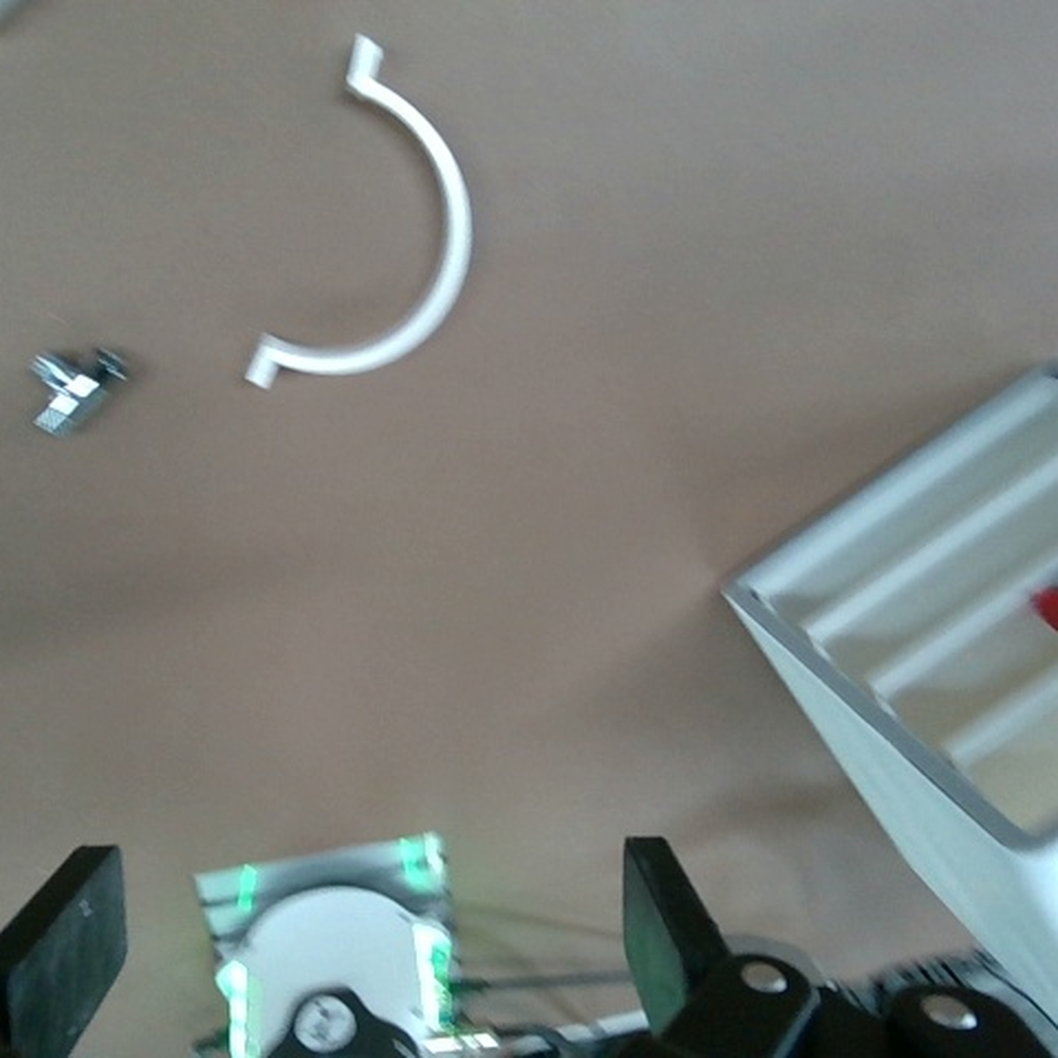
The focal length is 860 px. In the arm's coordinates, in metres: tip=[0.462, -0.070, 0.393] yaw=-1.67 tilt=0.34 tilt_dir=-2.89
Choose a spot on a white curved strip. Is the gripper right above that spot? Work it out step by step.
White curved strip: at (276, 353)
Spot straight below the gripper: (335, 388)
Gap right in the image ≈ -0.033 m
Gap up in the image ≈ 0.026 m
Image right, in the arm's axes = (cos(yaw), sin(yaw)) = (cos(-1.67), sin(-1.67)) = (-0.099, -0.995)
Image up, in the arm's axes = (-sin(yaw), cos(yaw)) = (0.995, -0.099)
Move = gap right × image right + gap up × image up = -0.033 × (-0.099, -0.995) + 0.026 × (0.995, -0.099) = (0.029, 0.030) m
New position = tip + move = (0.462, -0.070) + (0.029, 0.030) = (0.491, -0.040) m
Distance to move = √(0.029² + 0.030²) = 0.042 m
Lined up (within 0.02 m)? 0.042 ≥ 0.02, so no
